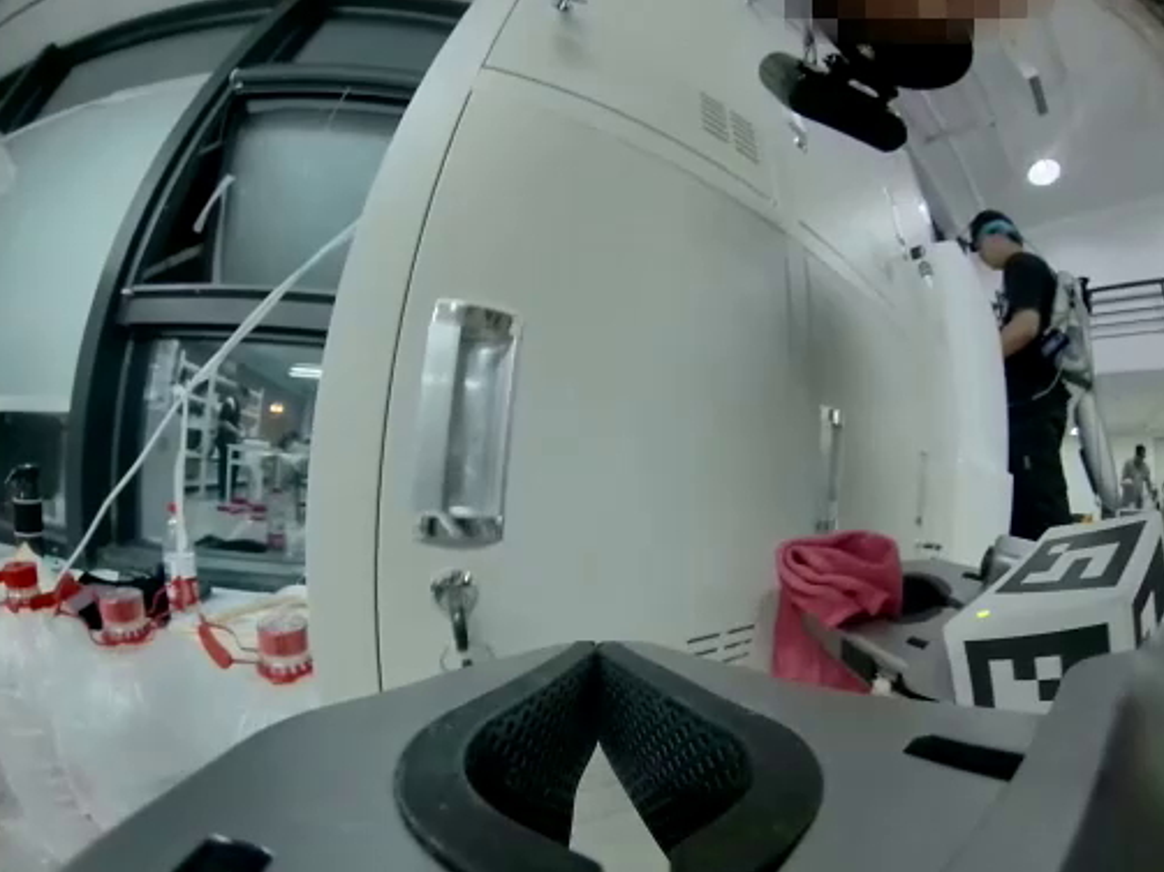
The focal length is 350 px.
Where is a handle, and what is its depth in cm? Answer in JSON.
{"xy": [466, 422], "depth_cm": 15.0}
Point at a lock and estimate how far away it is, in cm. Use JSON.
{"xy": [452, 607], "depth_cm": 14.7}
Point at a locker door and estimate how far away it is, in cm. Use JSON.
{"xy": [625, 324], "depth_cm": 18.2}
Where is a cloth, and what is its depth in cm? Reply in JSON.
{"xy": [838, 602], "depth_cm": 16.2}
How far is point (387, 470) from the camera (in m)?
0.14
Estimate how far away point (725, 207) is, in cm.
21.5
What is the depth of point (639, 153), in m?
0.18
